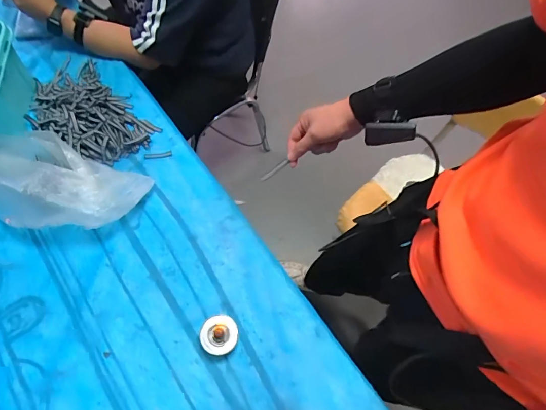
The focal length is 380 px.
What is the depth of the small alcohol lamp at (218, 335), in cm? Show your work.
Edge pixels: (218, 314), (218, 356)
Physical span ≈ 6.7 cm
Apparent span = 356 − 314 = 42 px
Distance from the camera = focal length × physical span ÷ apparent span = 380 × 6.7 ÷ 42 = 60.6 cm
